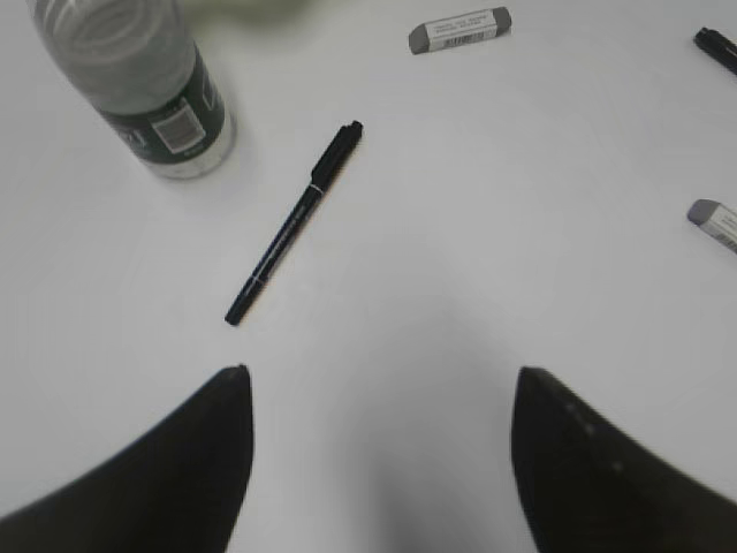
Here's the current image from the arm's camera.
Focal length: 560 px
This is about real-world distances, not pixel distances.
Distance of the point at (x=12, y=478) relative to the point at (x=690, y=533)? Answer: roughly 33.8 centimetres
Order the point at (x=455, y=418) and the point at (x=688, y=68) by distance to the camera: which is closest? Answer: the point at (x=455, y=418)
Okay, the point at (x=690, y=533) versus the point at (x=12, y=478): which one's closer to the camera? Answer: the point at (x=690, y=533)
